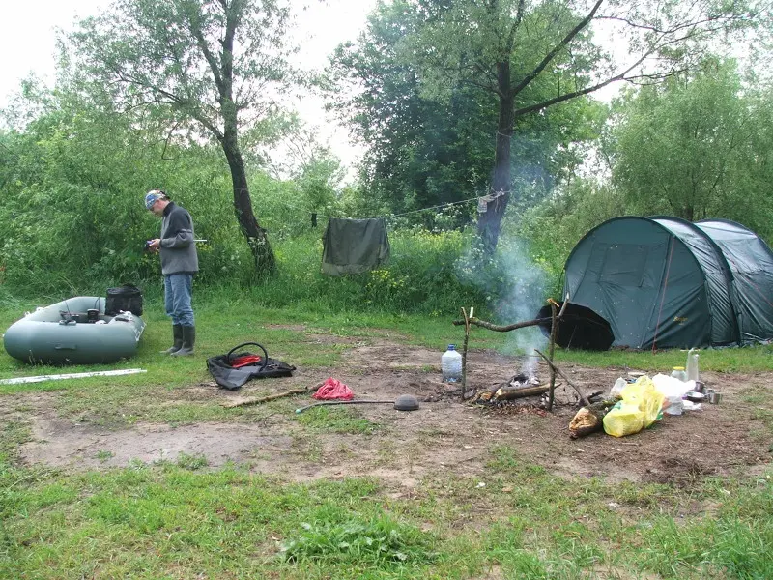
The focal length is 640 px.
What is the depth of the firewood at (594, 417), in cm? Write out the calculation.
Edge pixels: (570, 437), (615, 402)
True span ≈ 39.6 cm
Span in the image = √((615 − 570)² + (437 − 402)²) = 57 px
Distance from the camera = focal length × true span ÷ span in the image = 640 × 39.6 ÷ 57 = 444.6 cm
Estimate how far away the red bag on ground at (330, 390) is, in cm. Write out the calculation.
Edge pixels: (312, 395), (354, 394)
True span ≈ 35.3 cm
Span in the image = √((354 − 312)² + (395 − 394)²) = 42 px
Distance from the camera = focal length × true span ÷ span in the image = 640 × 35.3 ÷ 42 = 537.9 cm
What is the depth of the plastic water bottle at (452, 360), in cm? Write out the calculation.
Edge pixels: (451, 343), (451, 382)
True span ≈ 36.7 cm
Span in the image = 382 − 343 = 39 px
Distance from the camera = focal length × true span ÷ span in the image = 640 × 36.7 ÷ 39 = 602.3 cm
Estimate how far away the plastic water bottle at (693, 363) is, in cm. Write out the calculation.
Edge pixels: (692, 348), (692, 380)
True span ≈ 27.9 cm
Span in the image = 380 − 348 = 32 px
Distance from the camera = focal length × true span ÷ span in the image = 640 × 27.9 ÷ 32 = 558.0 cm
